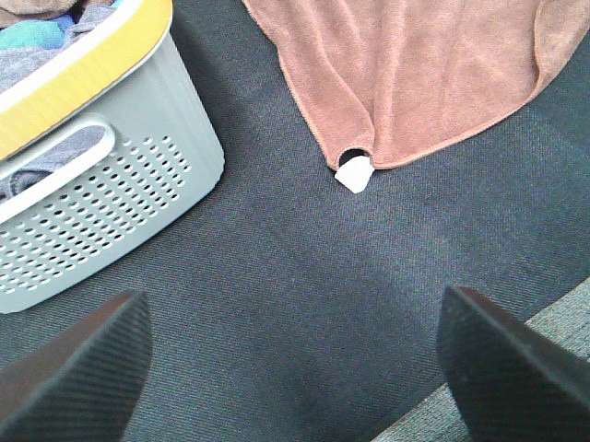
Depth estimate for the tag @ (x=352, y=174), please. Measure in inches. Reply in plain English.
The tag @ (x=352, y=174) sits about 14.7 inches away.
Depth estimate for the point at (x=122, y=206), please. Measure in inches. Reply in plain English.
The point at (x=122, y=206) sits about 12.9 inches away.
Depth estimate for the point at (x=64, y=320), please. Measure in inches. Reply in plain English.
The point at (x=64, y=320) sits about 14.5 inches away.
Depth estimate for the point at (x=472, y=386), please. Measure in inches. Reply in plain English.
The point at (x=472, y=386) sits about 4.0 inches away.
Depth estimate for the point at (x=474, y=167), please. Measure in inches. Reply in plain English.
The point at (x=474, y=167) sits about 14.7 inches away.
